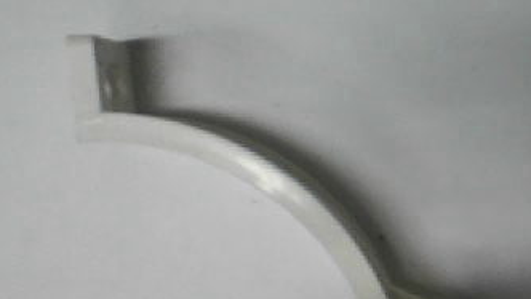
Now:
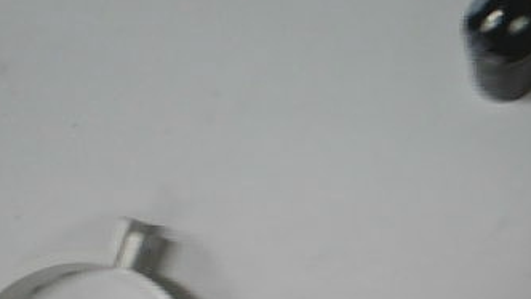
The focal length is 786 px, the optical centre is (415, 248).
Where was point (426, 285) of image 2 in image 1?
out of view
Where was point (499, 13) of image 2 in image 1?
out of view
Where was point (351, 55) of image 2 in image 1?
out of view
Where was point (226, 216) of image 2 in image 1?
out of view
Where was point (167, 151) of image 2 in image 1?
out of view
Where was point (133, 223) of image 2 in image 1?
out of view
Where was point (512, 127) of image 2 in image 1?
out of view
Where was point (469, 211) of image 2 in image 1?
out of view
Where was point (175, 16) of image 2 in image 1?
out of view
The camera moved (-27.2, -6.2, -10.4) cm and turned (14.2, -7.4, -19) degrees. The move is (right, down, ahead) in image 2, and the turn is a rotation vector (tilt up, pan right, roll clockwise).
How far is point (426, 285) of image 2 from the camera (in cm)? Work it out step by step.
In image 1: out of view, so can't triangulate
Depth by eye ≈ 32.7 cm
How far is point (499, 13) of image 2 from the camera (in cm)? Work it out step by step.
In image 1: out of view, so can't triangulate
Depth by eye ≈ 28.8 cm
